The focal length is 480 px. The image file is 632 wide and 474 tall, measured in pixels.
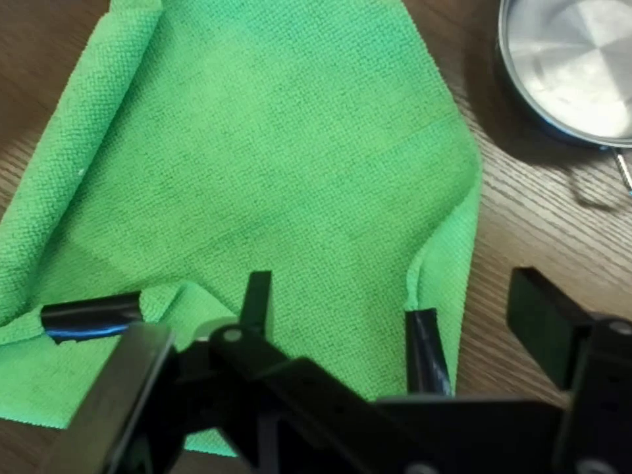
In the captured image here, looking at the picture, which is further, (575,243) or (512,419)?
(575,243)

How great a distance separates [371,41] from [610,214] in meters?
0.133

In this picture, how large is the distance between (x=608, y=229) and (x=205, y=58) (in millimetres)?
204

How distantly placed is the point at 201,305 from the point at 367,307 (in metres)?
0.077

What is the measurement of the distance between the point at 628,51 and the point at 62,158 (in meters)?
0.256

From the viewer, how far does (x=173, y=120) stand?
9.33 inches

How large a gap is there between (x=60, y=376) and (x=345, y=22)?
0.208 m

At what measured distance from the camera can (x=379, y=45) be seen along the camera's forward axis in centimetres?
22.5

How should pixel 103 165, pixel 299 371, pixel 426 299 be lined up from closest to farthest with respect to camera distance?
pixel 299 371, pixel 426 299, pixel 103 165

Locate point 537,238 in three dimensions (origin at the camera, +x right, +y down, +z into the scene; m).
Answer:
(0.100, 0.001, 0.219)

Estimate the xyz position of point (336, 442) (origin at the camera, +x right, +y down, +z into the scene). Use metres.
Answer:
(0.003, 0.032, 0.075)

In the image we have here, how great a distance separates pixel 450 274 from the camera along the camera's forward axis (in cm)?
20.9

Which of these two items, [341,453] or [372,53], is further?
[372,53]

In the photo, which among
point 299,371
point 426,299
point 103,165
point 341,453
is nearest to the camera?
point 341,453

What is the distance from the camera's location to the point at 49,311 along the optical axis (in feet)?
0.722

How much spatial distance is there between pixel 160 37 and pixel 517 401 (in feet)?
0.744

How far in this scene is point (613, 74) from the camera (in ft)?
0.705

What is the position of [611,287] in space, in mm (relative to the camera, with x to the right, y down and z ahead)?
(131, 22, 215)

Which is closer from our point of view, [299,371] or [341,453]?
[341,453]

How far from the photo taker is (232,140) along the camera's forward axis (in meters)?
0.232

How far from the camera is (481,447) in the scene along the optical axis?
0.083 metres

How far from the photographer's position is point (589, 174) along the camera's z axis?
21.7 centimetres

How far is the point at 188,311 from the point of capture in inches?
8.85
